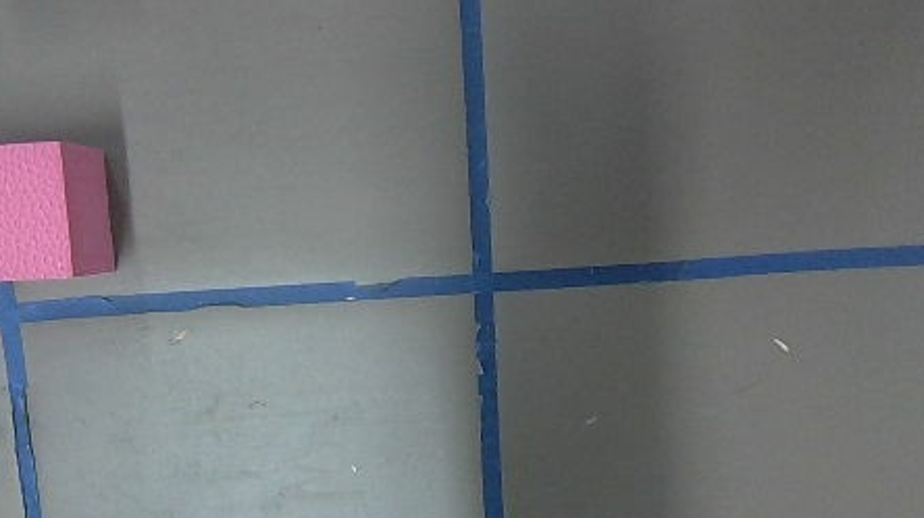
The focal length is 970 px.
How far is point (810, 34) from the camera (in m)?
0.462
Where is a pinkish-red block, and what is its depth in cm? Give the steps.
Position in the image: (19, 211)
Endpoints: (15, 143), (24, 278)
Size in pixels = sqrt((24 - 15)^2 + (278 - 143)^2) = 135 px
Real size: about 5.8 cm
Depth = focal length * real size / size in pixels = 970 * 5.8 / 135 = 41.7 cm
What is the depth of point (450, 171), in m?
0.475
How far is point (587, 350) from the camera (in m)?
0.489
